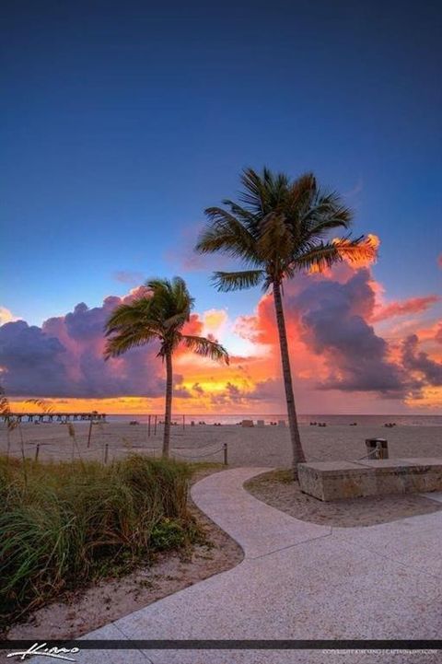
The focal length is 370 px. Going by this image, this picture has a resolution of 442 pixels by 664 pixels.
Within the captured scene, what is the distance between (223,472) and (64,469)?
6133 millimetres

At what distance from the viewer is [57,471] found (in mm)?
7109

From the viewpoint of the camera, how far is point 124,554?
471 centimetres

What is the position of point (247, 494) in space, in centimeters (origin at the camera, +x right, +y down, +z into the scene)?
(62, 385, 891)

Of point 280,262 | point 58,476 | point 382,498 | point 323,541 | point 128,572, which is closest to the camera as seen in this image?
point 128,572

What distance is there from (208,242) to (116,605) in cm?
990

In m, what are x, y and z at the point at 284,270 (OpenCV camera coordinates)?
(2.07, -2.00, 12.12)

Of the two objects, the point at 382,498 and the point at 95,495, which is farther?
the point at 382,498

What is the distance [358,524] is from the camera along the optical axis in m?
6.27

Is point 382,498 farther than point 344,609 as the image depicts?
Yes

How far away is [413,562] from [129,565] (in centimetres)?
343

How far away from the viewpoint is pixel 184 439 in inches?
1412

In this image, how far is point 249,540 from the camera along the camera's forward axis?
5594mm

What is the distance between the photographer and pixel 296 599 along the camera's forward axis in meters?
3.69

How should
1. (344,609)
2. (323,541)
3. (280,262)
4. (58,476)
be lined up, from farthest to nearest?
(280,262) → (58,476) → (323,541) → (344,609)

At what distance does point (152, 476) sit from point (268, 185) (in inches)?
362

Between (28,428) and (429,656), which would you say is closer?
(429,656)

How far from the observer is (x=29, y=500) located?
500cm

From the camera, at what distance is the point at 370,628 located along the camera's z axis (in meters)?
3.16

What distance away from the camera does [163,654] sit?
9.61 ft

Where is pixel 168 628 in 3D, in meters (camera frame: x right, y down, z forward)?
(-0.45, 2.59, 3.27)

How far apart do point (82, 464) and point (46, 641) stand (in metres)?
3.48

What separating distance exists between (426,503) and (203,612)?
19.3ft
